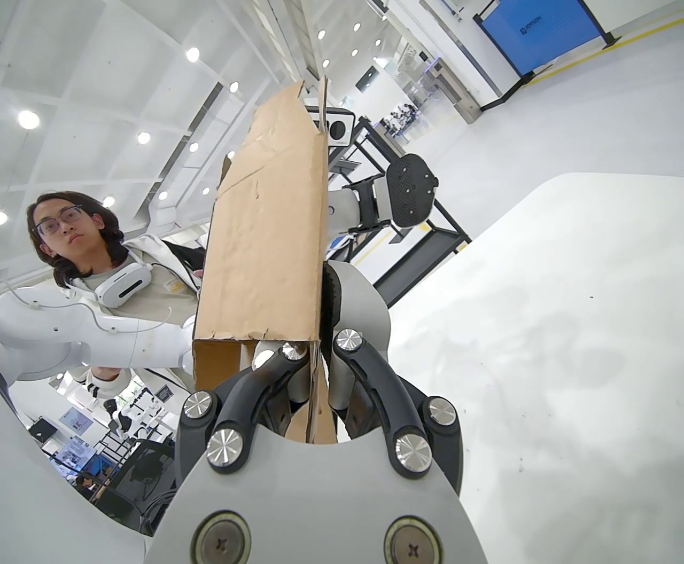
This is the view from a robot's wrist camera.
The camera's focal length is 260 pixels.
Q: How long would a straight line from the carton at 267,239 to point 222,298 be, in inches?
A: Roughly 1.3 inches.
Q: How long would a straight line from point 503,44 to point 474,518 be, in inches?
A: Roughly 183.2 inches.
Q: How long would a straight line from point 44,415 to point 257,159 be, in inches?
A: Roughly 191.7 inches.
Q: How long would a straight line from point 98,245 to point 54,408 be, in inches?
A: Roughly 159.4 inches.
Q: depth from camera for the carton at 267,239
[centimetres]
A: Depth: 11.2 centimetres.
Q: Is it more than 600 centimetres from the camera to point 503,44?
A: no
